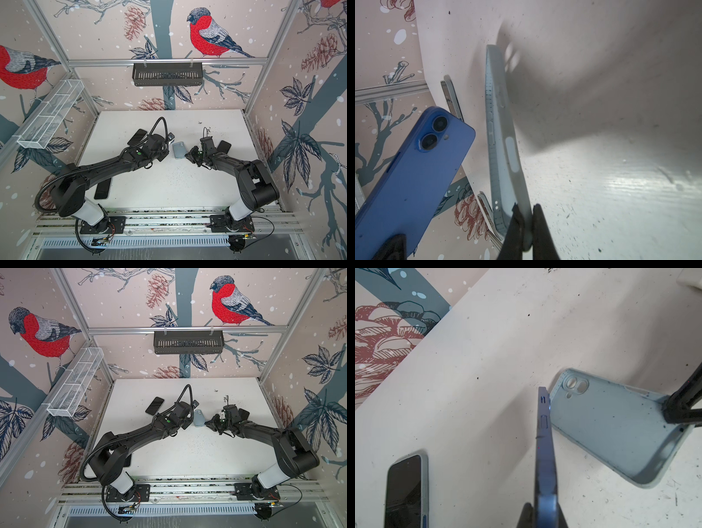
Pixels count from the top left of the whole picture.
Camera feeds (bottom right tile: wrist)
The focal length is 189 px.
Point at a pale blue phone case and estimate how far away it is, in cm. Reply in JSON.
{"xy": [615, 426], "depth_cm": 18.9}
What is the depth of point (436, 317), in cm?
42.4
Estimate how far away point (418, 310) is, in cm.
39.5
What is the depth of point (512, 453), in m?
0.262
